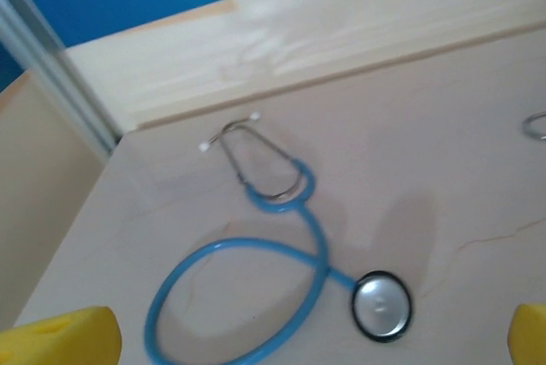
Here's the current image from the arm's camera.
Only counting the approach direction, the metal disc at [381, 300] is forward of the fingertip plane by 5.1in.
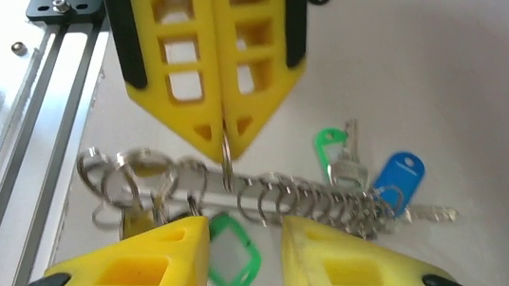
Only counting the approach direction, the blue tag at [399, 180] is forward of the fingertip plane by 4.3in.
